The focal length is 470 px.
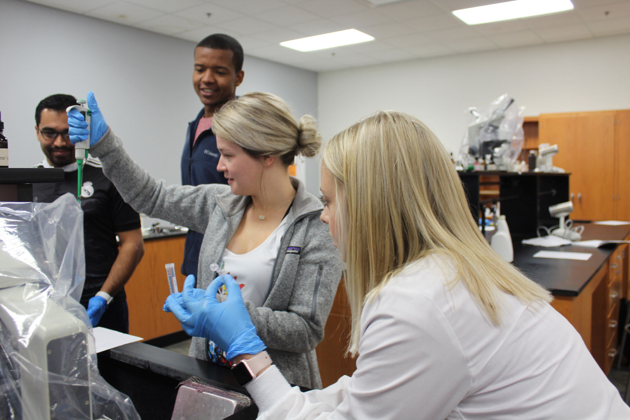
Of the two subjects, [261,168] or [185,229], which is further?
[185,229]

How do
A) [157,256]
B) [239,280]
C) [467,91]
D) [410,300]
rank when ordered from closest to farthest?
[410,300] < [239,280] < [157,256] < [467,91]

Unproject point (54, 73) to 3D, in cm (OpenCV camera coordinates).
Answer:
(-232, -121, 413)

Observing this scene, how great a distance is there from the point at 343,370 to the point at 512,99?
2428mm

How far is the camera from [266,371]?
86 cm

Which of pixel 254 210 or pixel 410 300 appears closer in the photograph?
pixel 410 300

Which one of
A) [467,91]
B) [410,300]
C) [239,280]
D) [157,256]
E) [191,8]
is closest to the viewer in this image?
[410,300]

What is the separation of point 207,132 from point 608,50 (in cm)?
555

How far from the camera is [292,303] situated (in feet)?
3.99

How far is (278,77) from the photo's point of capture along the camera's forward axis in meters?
6.73

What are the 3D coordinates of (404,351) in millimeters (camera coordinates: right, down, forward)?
(123, 194, 638)

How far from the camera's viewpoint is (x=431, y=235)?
2.47ft

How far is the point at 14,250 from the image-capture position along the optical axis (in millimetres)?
719

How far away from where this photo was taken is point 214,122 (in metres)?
1.30

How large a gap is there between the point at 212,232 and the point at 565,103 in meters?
5.75

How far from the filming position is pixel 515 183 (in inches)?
137

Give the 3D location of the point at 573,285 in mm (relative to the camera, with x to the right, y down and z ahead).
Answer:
(1067, 313, 1924)

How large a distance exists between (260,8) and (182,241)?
2.32 meters

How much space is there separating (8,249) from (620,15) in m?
5.62

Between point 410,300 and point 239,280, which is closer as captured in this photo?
point 410,300

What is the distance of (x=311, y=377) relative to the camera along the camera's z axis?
1.28 metres

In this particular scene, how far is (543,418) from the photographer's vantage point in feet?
2.15

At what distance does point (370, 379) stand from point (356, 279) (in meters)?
0.19
